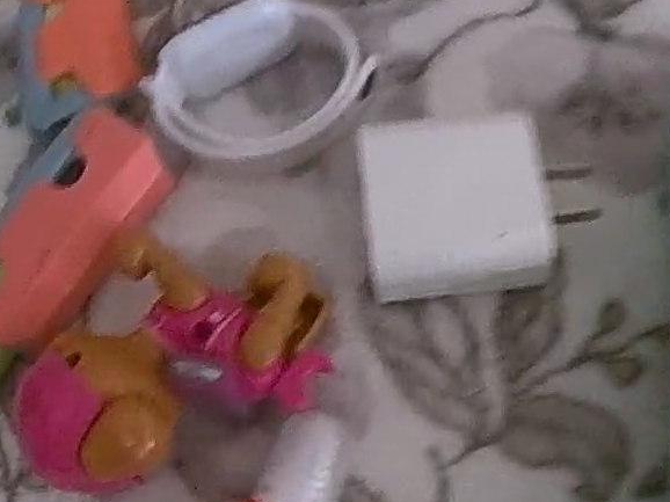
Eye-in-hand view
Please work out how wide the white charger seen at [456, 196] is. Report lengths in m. I'd estimate 0.043 m.
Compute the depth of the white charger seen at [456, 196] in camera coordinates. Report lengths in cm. It's roughly 15.8 cm from the lens.
